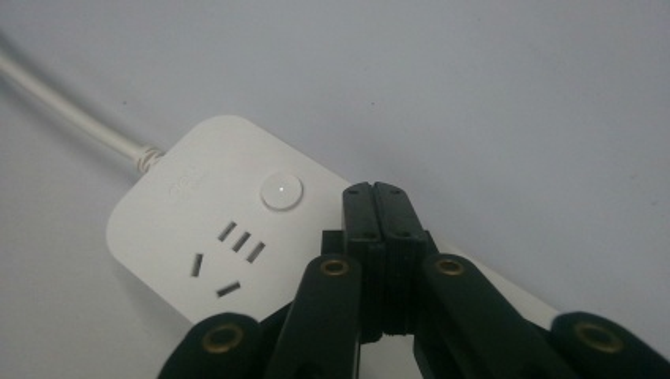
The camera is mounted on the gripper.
Measured from the camera's view, what's the offset of the round button at (282, 185) from the power strip at (220, 220) in left/right, up/down and forward/back? [cm] Roughly is fine. Count right and up and forward as positive. Answer in JSON.
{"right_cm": 2, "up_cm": 1, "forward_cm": 0}
Assess: is the round button at (282, 185) narrow enough for a finger spread of 3 cm? Answer in JSON.
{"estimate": true}
